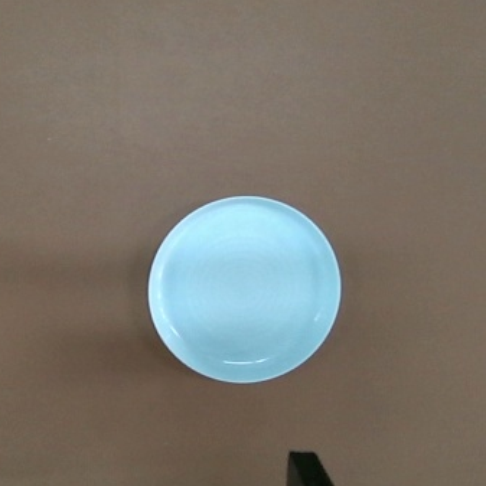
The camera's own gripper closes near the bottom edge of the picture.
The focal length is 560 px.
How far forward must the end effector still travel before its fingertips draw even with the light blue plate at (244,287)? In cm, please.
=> 38.9 cm
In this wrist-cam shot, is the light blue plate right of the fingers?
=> yep
